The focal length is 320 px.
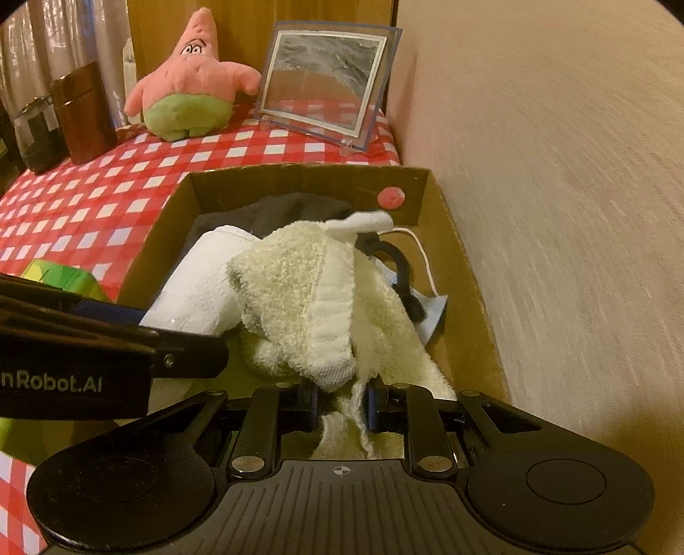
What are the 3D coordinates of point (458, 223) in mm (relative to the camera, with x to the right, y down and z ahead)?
(86, -52, 219)

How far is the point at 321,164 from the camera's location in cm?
25.3

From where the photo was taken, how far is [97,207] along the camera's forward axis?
0.335 metres

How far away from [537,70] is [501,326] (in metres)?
0.134

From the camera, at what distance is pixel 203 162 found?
0.387 m

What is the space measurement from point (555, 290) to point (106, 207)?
472 millimetres

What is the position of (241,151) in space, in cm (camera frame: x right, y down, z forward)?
(-13.9, -20.0, 40.2)

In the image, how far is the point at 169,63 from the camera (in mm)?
358

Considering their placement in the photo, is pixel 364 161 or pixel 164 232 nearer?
pixel 164 232

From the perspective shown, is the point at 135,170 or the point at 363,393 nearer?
the point at 363,393

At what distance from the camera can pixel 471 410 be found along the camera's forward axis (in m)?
0.082

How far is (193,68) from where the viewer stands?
1.177 ft

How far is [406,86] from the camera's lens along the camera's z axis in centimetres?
36.7

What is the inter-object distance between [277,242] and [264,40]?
0.540 m

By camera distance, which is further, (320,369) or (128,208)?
(128,208)

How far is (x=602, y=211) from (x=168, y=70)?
0.553 metres

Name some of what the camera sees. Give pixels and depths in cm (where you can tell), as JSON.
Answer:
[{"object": "pink starfish plush", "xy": [188, 86], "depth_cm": 36.5}, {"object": "wall", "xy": [555, 170], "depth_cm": 10.4}, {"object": "cream fluffy towel", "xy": [316, 299], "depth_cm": 12.0}, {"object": "brown jar", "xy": [84, 113]}, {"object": "box", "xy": [308, 173], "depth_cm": 25.6}]

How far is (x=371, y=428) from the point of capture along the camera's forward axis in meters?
0.099
